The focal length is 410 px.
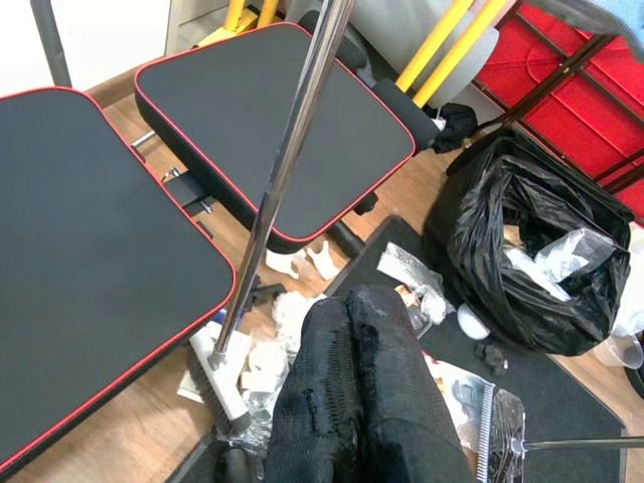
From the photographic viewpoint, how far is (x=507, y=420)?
2.796ft

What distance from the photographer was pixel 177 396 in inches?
26.88

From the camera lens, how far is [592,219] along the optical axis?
40.83 inches

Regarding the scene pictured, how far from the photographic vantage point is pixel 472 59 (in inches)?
42.28

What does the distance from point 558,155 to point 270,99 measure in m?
1.111

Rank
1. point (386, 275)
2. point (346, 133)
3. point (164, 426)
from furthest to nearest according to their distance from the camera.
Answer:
point (386, 275) > point (164, 426) > point (346, 133)

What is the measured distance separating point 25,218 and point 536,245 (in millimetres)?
1099

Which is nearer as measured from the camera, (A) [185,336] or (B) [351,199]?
(A) [185,336]

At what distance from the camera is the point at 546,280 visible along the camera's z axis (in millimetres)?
993

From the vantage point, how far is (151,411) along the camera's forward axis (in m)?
0.659

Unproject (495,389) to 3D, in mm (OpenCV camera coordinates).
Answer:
(373, 327, 877)

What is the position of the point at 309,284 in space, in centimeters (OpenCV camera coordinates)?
(-3.1, 10.0, 90.2)

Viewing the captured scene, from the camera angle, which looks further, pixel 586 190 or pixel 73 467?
pixel 586 190

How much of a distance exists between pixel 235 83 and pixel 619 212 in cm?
104.4

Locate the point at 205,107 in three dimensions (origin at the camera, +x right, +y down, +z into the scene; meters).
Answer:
(-0.132, -0.147, 0.455)

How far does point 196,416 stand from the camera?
0.681 metres

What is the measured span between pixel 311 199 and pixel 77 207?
22.0 cm

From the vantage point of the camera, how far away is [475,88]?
49.81 inches

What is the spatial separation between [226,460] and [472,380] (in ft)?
1.810

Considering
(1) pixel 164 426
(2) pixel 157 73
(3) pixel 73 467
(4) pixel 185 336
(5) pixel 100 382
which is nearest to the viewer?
(5) pixel 100 382

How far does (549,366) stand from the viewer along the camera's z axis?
108.1cm

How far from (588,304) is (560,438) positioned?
332 millimetres

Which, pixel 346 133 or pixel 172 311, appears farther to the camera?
pixel 346 133
